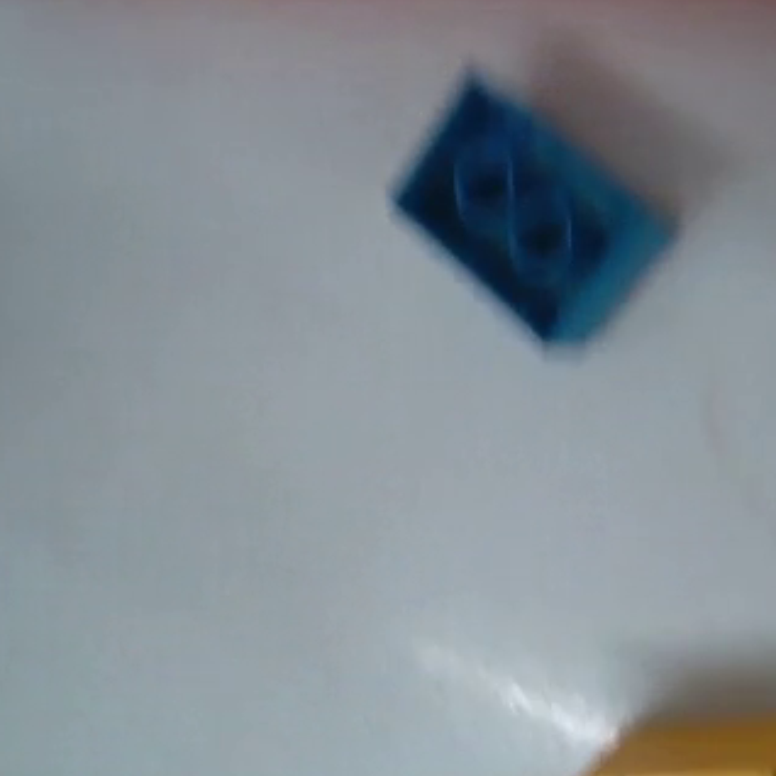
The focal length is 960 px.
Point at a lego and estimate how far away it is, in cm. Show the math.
Location: (501, 191)
Edges: (431, 140), (624, 297)
Span in pixels = √((624 - 431)² + (297 - 140)²) = 249 px
Actual span ≈ 5.0 cm
Depth = focal length × actual span / span in pixels = 960 × 5.0 / 249 = 19.3 cm
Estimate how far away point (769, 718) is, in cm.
19.8
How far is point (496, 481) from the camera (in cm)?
22.0
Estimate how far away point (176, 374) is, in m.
0.258
